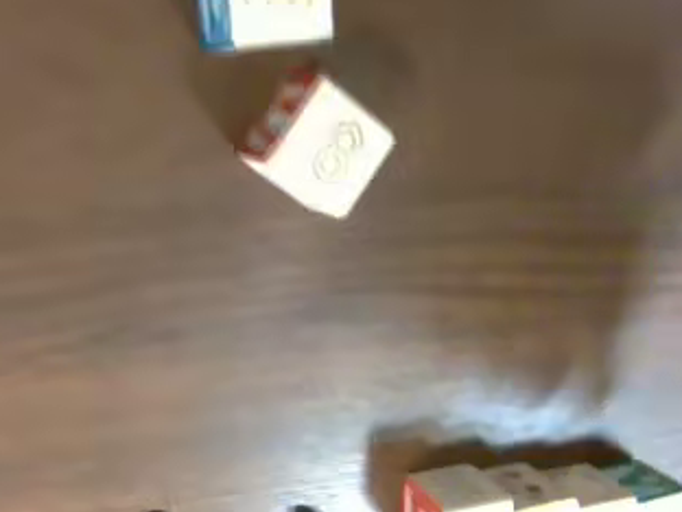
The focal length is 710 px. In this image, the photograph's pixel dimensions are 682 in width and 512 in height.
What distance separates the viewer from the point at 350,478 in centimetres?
27.7

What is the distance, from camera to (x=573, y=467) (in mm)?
324

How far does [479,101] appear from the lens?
0.267 meters

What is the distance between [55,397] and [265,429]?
77mm

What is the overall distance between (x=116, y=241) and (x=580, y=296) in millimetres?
190

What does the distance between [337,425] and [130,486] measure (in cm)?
8.0

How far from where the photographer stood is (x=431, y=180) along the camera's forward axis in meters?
0.265

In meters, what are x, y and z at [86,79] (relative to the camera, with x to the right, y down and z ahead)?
(-0.076, -0.053, 0.207)

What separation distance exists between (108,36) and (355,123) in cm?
7.8

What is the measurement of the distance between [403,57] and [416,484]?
160 millimetres

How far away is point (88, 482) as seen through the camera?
0.231 meters

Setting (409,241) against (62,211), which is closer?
(62,211)

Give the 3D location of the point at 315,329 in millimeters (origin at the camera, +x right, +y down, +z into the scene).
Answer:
(-10, 27, 257)

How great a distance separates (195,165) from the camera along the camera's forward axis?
0.226 m

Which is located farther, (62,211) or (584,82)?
(584,82)

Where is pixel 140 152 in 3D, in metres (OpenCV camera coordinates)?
(-0.063, -0.033, 0.218)

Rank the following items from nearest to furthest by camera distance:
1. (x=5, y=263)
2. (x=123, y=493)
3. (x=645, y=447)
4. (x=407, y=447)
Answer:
(x=5, y=263) < (x=123, y=493) < (x=407, y=447) < (x=645, y=447)

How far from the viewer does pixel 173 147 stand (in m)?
0.222

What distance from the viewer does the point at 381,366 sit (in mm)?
273

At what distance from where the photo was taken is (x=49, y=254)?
212mm

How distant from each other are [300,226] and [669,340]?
186 millimetres

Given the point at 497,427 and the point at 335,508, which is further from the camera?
the point at 497,427

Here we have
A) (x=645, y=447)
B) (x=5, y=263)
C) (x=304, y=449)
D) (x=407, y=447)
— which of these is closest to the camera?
(x=5, y=263)
